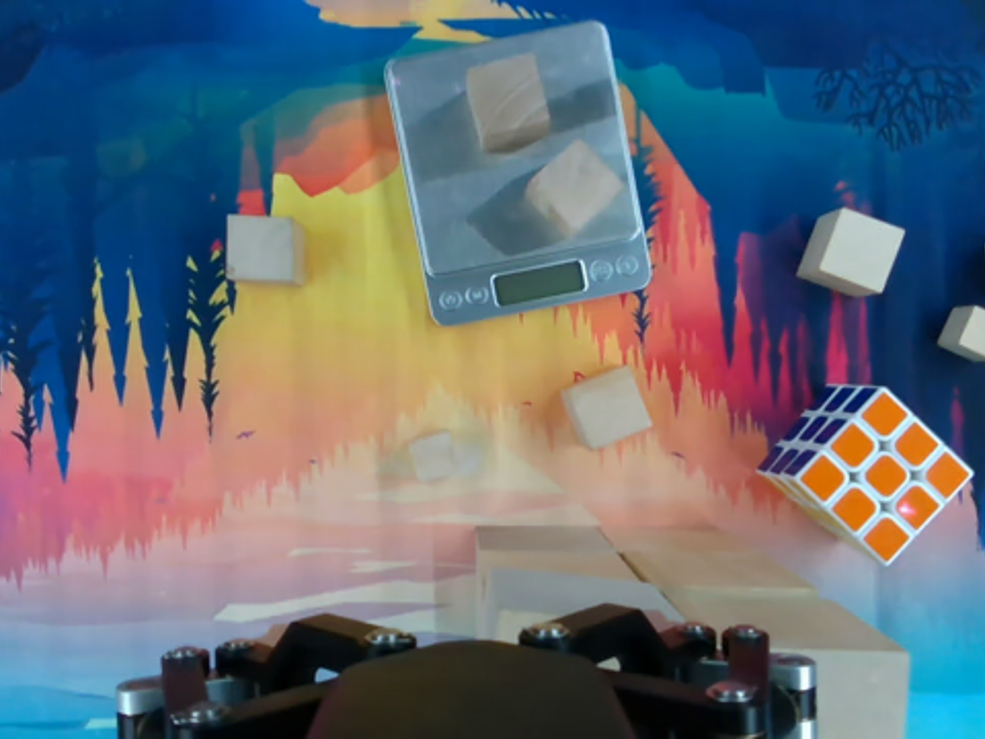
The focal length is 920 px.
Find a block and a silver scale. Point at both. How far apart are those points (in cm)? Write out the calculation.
Block: pixel (856, 243), depth ≈ 42.0 cm
Silver scale: pixel (503, 267), depth ≈ 43.6 cm
Difference across the image ≈ 15.9 cm
Depth difference = 43.6 − 42.0 = 1.6 cm
Straight-line distance = √(difference across the image² + depth difference²) = √(15.9² + 1.6²) = 16.0 cm
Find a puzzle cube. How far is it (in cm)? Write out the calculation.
Pixel: (860, 462)
Edges: (804, 413), (924, 525)
Apparent size = √((924 − 804)² + (525 − 413)²) = 164 px
Physical size ≈ 7.1 cm
Depth = focal length × physical size ÷ apparent size = 920 × 7.1 ÷ 164 = 39.8 cm
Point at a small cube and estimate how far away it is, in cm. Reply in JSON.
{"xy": [973, 335], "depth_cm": 43.2}
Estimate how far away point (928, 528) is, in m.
0.45
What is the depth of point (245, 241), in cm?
41.4
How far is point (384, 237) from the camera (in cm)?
44.5
